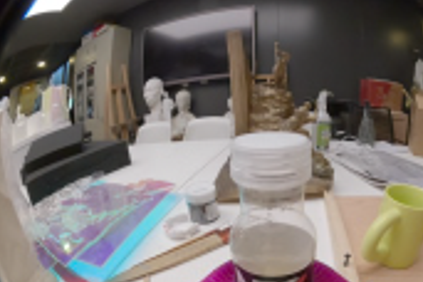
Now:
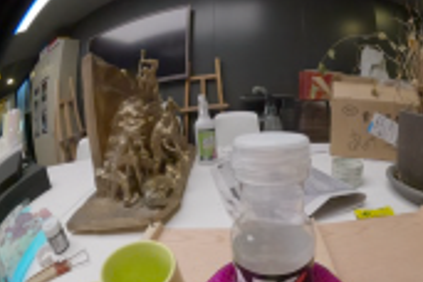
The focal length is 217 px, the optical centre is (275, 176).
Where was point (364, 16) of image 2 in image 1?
[413, 28]
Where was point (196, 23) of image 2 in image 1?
[259, 24]
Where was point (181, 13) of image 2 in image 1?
[246, 13]
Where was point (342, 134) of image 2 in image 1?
out of view
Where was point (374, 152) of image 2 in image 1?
out of view
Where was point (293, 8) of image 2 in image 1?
[351, 17]
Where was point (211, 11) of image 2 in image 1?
[275, 13]
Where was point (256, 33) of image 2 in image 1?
[318, 38]
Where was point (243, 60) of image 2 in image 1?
[307, 64]
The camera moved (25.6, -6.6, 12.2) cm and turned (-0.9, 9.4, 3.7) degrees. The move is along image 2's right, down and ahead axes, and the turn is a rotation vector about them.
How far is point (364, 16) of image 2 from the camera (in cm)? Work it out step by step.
Same point in image 1: (413, 28)
Lens distortion: too large to triangulate
Depth: about 200.8 cm
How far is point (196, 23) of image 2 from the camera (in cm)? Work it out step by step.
Same point in image 1: (259, 24)
Lens distortion: too large to triangulate
Depth: about 180.5 cm
